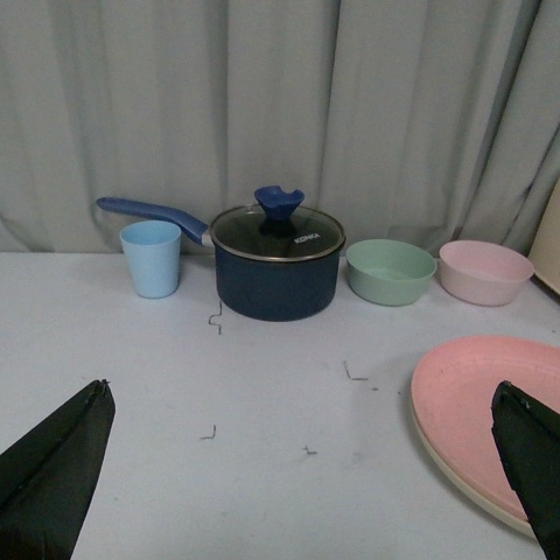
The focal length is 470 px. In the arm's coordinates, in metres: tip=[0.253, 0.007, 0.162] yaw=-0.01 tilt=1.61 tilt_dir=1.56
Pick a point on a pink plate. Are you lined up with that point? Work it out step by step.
Pink plate: pixel (459, 373)
Going straight down, the gripper lands: below the picture
Offset right in the picture ≈ 0.212 m
Offset up in the picture ≈ 0.296 m
Picture right, in the arm's axes = (cos(yaw), sin(yaw)) = (cos(-0.01), sin(-0.01)) = (1.000, -0.010)
Picture up, in the arm's axes = (-sin(yaw), cos(yaw)) = (0.010, 1.000)
Move = offset right × picture right + offset up × picture up = 0.212 × (1.000, -0.010) + 0.296 × (0.010, 1.000) = (0.215, 0.294) m
Goal = tip + move = (0.253, 0.007) + (0.215, 0.294) = (0.468, 0.301) m
Length of the move = √(0.215² + 0.294²) = 0.364 m
Lined up (within 0.02 m)? 0.364 ≥ 0.02, so no
